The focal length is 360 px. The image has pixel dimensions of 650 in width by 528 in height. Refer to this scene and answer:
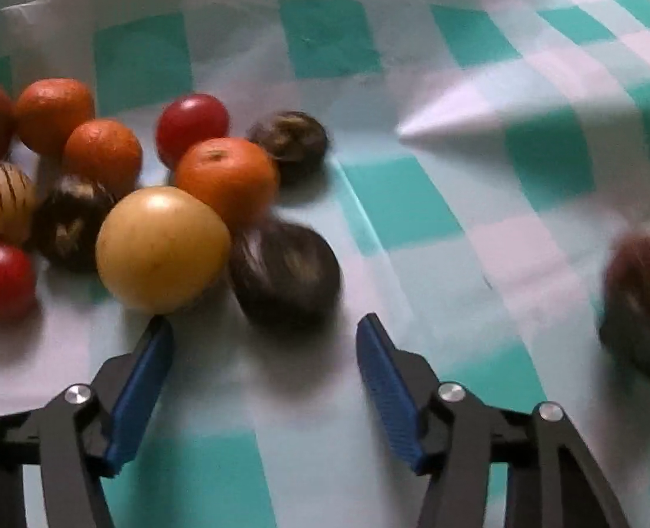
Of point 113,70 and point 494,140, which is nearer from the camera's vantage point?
point 113,70

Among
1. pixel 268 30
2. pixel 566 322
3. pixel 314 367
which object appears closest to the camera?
pixel 314 367

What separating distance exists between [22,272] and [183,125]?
0.307 ft

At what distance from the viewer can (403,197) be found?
0.570 ft

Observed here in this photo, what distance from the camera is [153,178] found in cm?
15.9

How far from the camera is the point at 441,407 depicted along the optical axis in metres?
0.079

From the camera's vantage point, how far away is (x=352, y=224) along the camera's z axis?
0.161 meters

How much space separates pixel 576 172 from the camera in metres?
0.180

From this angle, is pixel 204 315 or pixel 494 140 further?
pixel 494 140

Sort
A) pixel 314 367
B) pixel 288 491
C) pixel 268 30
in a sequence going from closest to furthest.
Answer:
pixel 288 491 < pixel 314 367 < pixel 268 30

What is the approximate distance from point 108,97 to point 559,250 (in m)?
0.259

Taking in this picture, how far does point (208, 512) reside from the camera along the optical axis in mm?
91

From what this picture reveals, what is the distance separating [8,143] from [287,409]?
0.176 meters

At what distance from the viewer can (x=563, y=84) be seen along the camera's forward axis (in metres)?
0.179

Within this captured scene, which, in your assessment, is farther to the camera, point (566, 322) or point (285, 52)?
point (285, 52)

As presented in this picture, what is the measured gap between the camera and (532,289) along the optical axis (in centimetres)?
15.3

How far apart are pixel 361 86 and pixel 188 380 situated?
17.7cm

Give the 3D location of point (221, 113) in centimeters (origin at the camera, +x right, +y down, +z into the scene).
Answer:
(-4.6, -6.8, 14.9)

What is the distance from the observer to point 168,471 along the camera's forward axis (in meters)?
0.095

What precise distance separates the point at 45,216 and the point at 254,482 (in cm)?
12.2

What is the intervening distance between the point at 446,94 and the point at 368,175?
8.2 centimetres

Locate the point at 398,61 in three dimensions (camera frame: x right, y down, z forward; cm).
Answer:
(5.0, -12.3, 19.8)

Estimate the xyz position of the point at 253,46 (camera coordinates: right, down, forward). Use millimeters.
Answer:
(-37, -122, 174)
